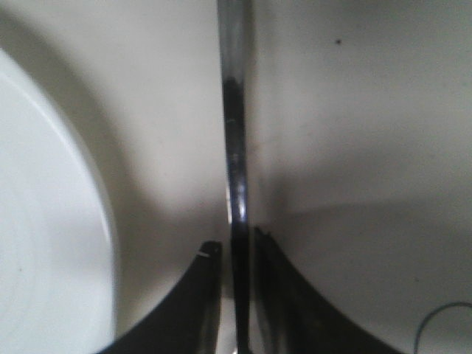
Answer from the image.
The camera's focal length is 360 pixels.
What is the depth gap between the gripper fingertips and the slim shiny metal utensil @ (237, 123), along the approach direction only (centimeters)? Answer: Something like 1.8 cm.
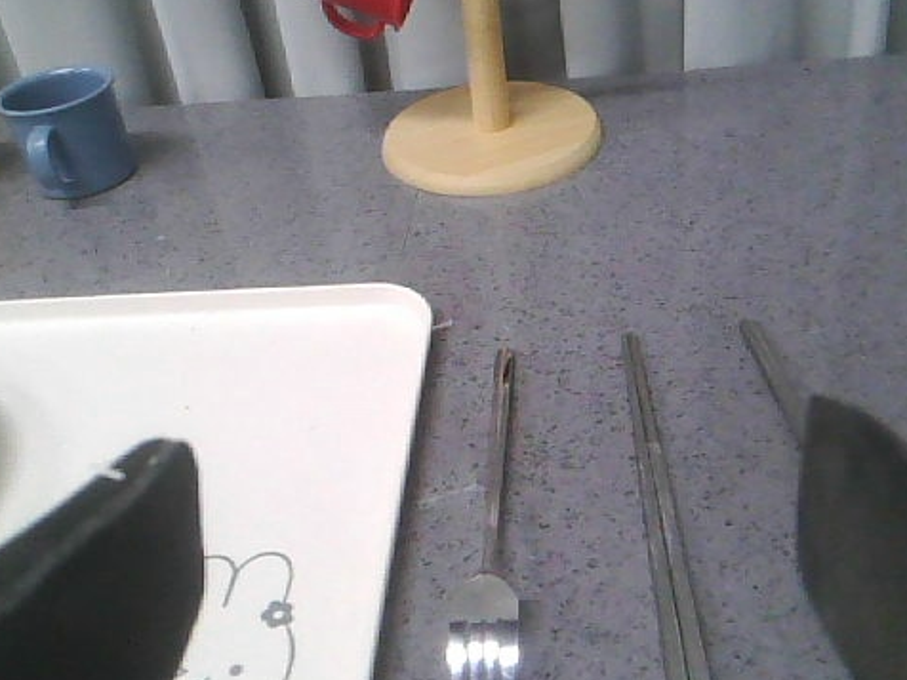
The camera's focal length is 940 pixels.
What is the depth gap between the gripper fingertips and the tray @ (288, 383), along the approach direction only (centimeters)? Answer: Something like 29.6 cm.
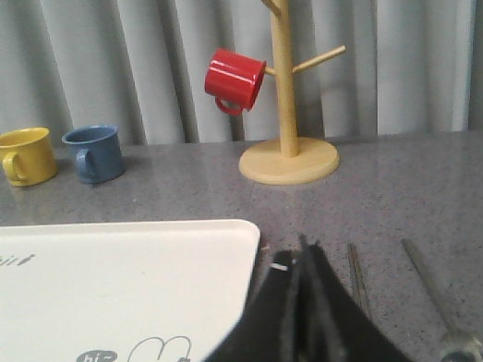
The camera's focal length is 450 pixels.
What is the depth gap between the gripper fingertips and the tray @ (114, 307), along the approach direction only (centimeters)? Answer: Something like 24.1 cm.
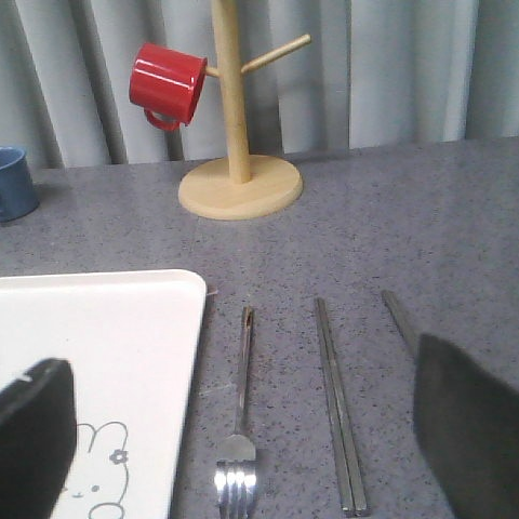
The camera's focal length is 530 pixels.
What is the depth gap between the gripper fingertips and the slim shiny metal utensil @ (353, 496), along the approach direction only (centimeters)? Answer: Something like 14.0 cm.
